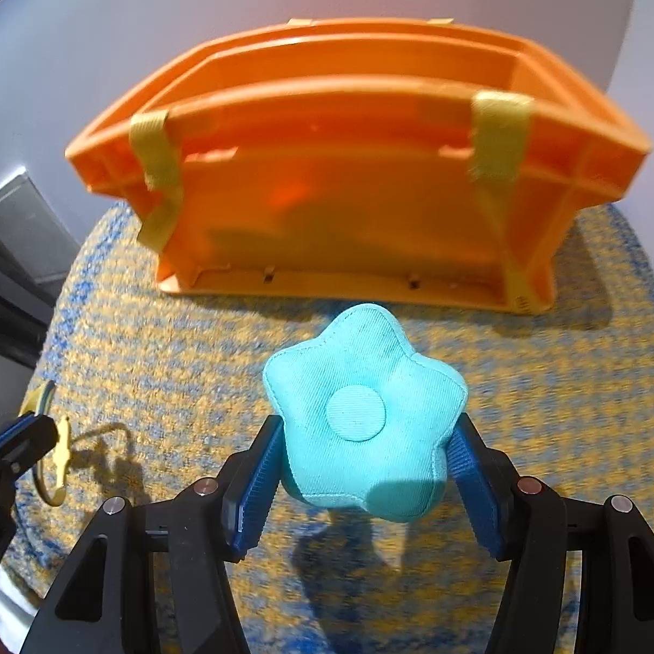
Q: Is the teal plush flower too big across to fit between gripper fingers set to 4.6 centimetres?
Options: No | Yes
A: Yes
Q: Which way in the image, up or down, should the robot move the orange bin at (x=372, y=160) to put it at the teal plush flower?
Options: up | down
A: down
